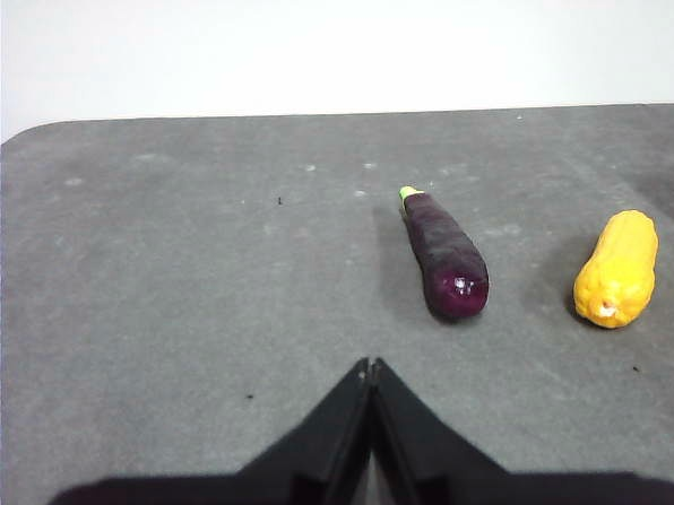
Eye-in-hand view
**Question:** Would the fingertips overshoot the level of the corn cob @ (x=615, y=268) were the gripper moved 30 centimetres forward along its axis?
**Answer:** Yes.

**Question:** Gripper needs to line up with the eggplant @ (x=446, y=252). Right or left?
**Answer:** Right.

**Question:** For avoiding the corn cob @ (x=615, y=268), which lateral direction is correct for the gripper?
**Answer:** Left.

